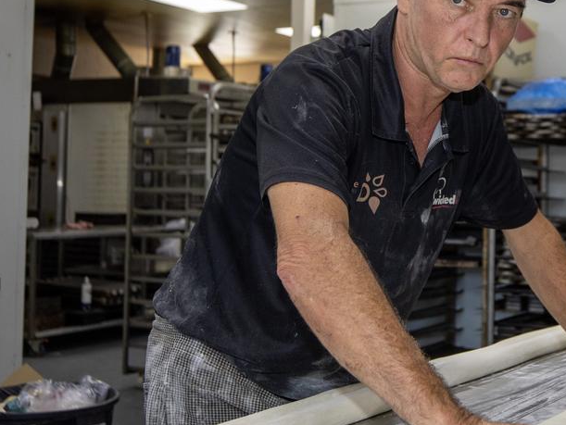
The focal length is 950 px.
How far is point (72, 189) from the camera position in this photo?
7.96 metres

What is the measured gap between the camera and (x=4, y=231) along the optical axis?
4031 millimetres

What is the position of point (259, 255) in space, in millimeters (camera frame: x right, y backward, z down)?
(-38, -1583, 71)

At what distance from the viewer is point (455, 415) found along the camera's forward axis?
1.11 meters

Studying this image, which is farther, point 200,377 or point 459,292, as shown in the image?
point 459,292

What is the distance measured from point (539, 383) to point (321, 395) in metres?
0.48

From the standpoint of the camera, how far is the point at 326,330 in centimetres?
122

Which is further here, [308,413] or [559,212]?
[559,212]

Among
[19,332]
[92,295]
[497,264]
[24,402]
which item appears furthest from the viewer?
[92,295]

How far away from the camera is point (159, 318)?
1.75 metres

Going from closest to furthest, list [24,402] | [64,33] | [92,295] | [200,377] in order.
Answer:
[200,377]
[24,402]
[92,295]
[64,33]

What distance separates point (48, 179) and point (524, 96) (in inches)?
179

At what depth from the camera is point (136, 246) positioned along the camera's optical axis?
25.5 feet

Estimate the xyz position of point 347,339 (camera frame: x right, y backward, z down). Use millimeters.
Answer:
(82, -1190, 160)

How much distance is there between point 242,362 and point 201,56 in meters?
9.80

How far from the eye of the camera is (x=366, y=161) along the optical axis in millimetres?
1536

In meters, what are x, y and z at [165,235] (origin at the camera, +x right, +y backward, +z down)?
(-0.68, -5.54, 0.13)

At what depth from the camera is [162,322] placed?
174cm

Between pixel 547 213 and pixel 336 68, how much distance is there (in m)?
3.92

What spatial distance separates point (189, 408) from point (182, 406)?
0.05ft

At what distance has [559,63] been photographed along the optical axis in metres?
5.15

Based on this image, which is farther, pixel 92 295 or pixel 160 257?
pixel 92 295

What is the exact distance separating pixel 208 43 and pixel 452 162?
970 cm
